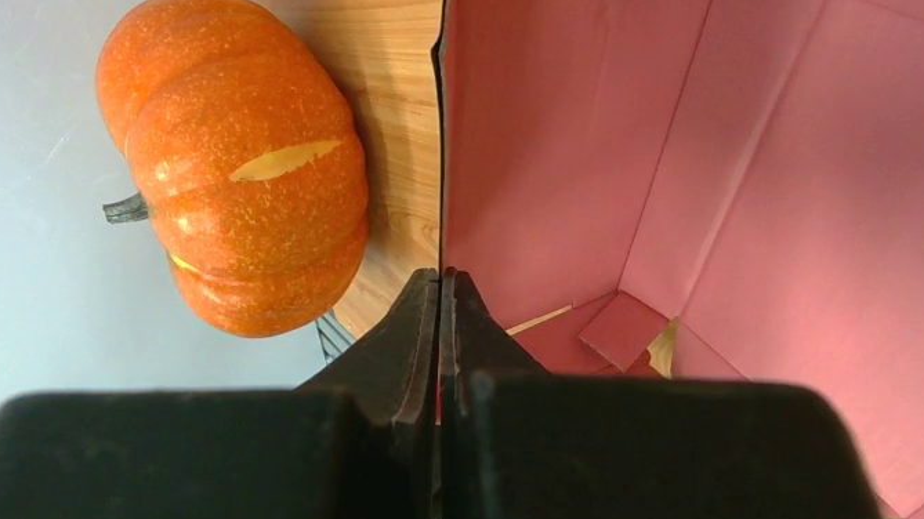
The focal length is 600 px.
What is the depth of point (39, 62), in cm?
46.5
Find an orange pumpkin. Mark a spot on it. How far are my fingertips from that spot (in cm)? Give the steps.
Where the fingertips would meet: pixel (416, 288), depth ≈ 14.9 cm
Orange pumpkin: pixel (224, 108), depth ≈ 30.2 cm
Forward = object depth - fingertip depth = 30.2 - 14.9 = 15.3 cm
Right of the fingertips ≈ -10.4 cm
Down from the fingertips ≈ -7.3 cm
Straight-line distance = sqrt(forward^2 + right^2 + down^2) = sqrt(15.3^2 + (-10.4)^2 + (-7.3)^2) = 19.9 cm
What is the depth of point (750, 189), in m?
0.168
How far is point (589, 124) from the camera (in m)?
0.162
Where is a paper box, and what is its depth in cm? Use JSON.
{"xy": [736, 126], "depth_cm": 16.5}
